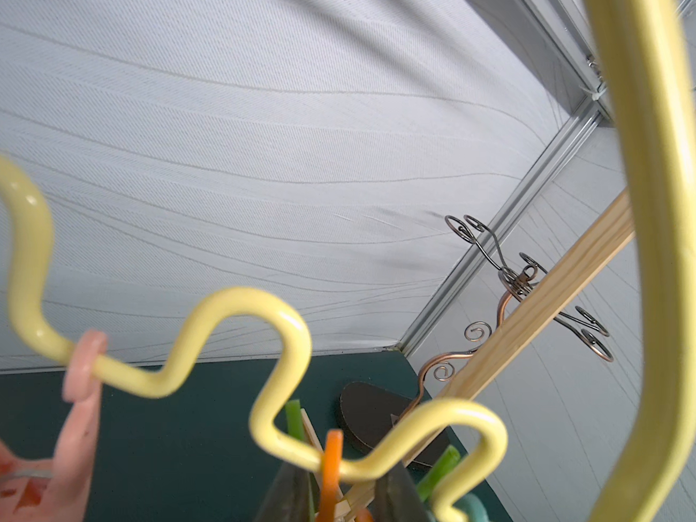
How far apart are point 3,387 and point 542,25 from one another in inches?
26.64

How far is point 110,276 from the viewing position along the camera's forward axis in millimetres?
399

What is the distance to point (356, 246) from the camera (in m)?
0.560

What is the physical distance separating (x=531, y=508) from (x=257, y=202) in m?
0.659

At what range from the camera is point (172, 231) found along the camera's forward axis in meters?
0.403

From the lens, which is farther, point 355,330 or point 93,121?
point 355,330

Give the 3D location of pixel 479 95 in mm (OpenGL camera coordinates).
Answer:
(173, 205, -482)

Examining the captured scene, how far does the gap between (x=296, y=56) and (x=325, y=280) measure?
0.314 m

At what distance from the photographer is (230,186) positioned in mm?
401

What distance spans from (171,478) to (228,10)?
17.07 inches

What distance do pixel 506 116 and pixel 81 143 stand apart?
0.523 m

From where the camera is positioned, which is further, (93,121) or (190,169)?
(190,169)

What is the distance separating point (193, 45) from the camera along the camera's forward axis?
30.4 centimetres

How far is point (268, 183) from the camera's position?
422 mm

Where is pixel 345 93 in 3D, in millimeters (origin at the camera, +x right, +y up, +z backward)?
(-3, 169, -393)

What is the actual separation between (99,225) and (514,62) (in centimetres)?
52.3

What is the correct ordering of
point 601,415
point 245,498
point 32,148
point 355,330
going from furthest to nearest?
point 355,330, point 601,415, point 245,498, point 32,148

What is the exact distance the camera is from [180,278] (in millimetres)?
446

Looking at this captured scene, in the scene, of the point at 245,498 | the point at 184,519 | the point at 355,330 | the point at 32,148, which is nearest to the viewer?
the point at 32,148

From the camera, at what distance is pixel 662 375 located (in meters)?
0.077

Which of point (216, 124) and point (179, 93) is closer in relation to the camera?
point (179, 93)

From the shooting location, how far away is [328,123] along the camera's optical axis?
407 mm

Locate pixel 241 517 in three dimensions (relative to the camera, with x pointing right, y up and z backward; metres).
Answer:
(-0.118, -0.265, -0.391)
